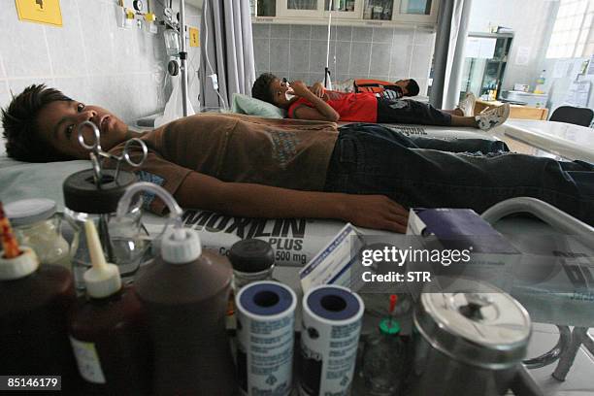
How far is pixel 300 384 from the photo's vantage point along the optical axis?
39cm

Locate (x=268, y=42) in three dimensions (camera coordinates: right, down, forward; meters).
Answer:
(-0.26, -1.44, 3.16)

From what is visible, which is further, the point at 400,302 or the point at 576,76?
the point at 576,76

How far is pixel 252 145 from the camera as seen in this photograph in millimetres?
920

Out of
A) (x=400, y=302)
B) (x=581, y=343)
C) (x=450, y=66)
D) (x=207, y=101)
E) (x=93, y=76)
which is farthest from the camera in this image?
(x=450, y=66)

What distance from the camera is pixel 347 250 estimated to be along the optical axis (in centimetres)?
48

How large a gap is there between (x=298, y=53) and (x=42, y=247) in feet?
10.1

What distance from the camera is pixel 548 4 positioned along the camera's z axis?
3.58m

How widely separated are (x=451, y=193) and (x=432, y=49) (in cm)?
283

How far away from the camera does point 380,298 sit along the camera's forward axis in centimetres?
52

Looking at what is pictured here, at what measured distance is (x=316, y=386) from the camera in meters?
0.37

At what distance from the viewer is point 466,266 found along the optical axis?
53cm

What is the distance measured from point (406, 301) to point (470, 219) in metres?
0.20

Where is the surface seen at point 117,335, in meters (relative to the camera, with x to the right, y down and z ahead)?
(-0.17, 0.13, 0.33)

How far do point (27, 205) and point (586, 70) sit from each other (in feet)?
13.9

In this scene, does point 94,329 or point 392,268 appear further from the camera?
point 392,268

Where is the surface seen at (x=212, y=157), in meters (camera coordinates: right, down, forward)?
(-0.23, -0.11, 0.93)

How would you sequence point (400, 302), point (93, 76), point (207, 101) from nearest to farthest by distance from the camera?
point (400, 302), point (93, 76), point (207, 101)

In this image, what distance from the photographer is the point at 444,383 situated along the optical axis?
1.16 ft

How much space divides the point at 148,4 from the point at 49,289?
1.75 meters

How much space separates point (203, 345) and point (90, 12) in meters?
1.43

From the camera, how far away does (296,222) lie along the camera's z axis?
2.64 ft

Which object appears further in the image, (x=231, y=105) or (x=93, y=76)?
(x=231, y=105)
